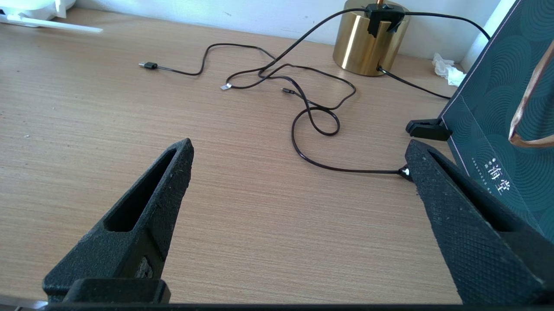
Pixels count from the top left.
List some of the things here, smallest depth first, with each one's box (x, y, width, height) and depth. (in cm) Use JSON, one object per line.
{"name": "dark teal gift bag", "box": [439, 0, 115, 242], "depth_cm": 37.2}
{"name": "black plastic clip", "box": [406, 118, 46, 23], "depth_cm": 42.9}
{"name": "gold metal lamp base", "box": [333, 0, 76, 76], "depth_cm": 51.4}
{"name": "crumpled white tissue", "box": [432, 53, 34, 34], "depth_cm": 56.5}

